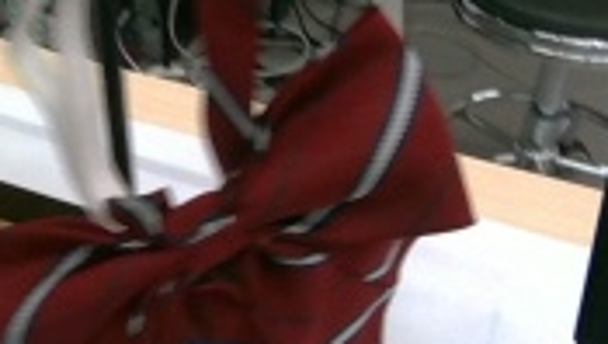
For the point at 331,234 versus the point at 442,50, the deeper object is the point at 442,50.
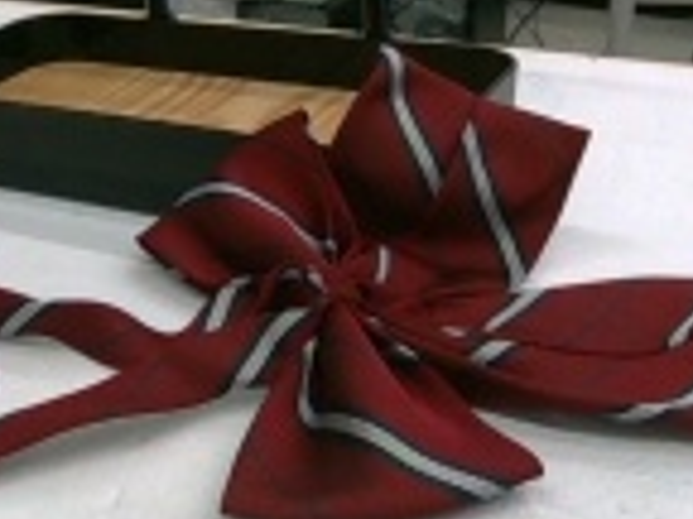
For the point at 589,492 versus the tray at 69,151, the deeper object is the tray at 69,151.
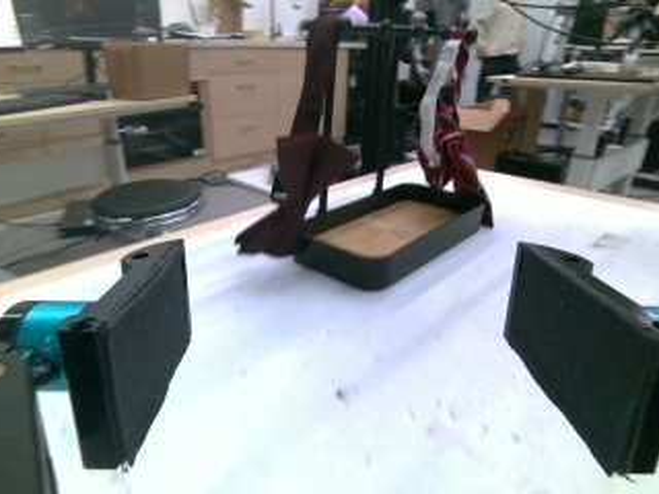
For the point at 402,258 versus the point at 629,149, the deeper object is the point at 629,149.
